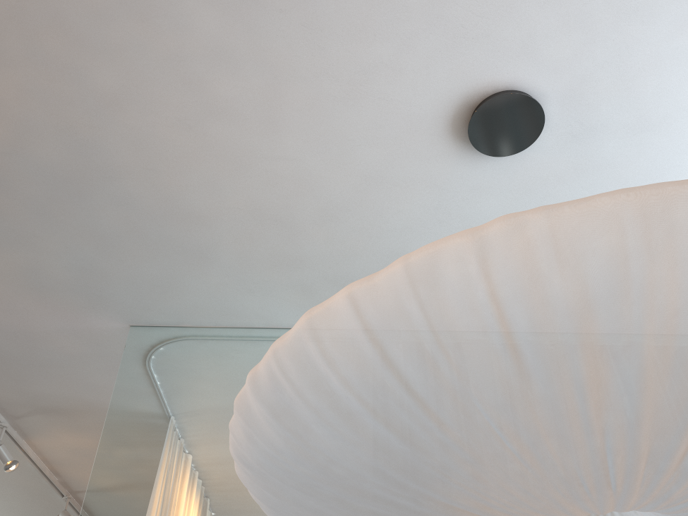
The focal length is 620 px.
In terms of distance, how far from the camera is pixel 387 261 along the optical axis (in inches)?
100

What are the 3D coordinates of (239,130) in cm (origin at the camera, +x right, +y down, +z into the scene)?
(-34, -42, 208)

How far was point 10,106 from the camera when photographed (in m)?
2.02

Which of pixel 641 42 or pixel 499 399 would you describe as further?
pixel 641 42

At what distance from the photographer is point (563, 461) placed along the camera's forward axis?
88 centimetres

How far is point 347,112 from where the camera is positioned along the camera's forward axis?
203 cm

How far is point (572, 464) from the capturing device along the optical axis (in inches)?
34.6

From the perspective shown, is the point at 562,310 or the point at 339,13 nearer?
the point at 562,310

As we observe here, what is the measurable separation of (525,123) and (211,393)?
64.8 inches

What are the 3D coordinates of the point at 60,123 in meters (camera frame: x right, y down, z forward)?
(-0.92, -0.43, 2.07)

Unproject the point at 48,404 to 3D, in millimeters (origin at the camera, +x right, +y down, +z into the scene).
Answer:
(-1652, 815, 3425)

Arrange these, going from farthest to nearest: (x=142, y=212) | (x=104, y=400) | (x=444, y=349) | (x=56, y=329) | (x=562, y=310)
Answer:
(x=104, y=400) → (x=56, y=329) → (x=142, y=212) → (x=444, y=349) → (x=562, y=310)

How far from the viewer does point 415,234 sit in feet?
7.97

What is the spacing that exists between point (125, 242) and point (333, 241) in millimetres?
818

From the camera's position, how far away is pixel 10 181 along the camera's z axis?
7.37ft

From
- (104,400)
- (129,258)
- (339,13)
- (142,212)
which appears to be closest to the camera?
(339,13)

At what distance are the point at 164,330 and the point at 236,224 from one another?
0.78 metres

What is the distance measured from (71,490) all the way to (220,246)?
2936 mm

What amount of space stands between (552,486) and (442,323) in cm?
35

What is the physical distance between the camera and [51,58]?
1898mm

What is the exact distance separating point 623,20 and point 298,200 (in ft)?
3.80

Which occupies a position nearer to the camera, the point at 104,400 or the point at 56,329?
the point at 56,329

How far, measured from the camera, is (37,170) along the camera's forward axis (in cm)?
221
